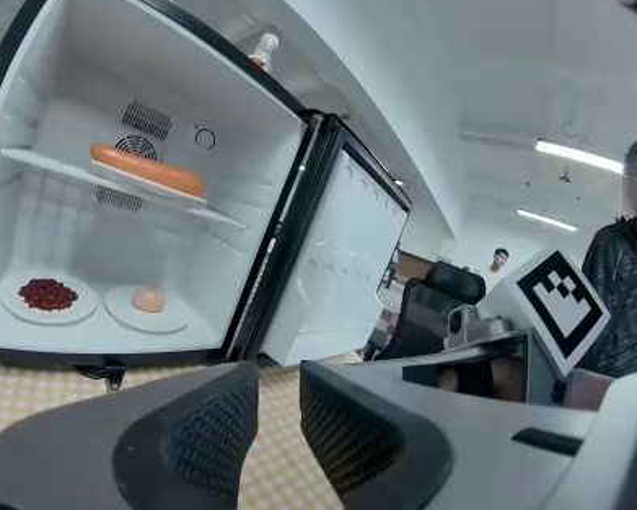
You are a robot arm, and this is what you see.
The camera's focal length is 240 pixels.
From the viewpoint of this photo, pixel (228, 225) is 43.1 cm away.
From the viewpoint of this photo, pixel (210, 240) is 45.4 cm away.
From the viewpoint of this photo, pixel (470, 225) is 543.5 cm away.
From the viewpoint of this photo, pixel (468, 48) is 209.9 cm away.
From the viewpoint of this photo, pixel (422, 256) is 569.1 cm away.
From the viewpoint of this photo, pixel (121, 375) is 26.8 cm away.
